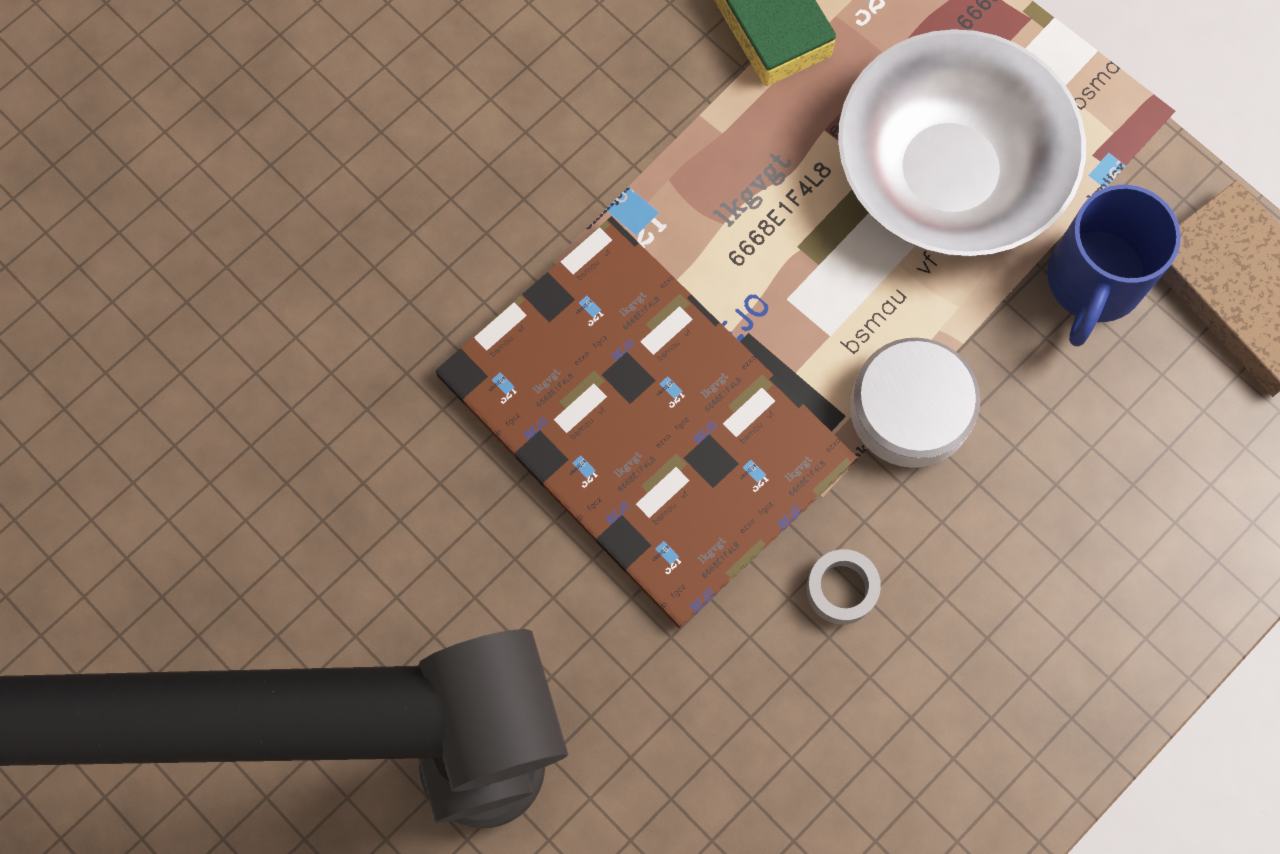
Need depth of pixel (154, 47) from the camera. (Unit: metres)
1.221 m
The bowl seen at (962, 142) — depth in metres?
1.191 m
Does the gap between the lens and the book seen at (646, 420) exceed 0.7 m? Reply YES or NO.
YES
Give me the depth of the mug seen at (1119, 247). (Unit: metres)
1.170 m
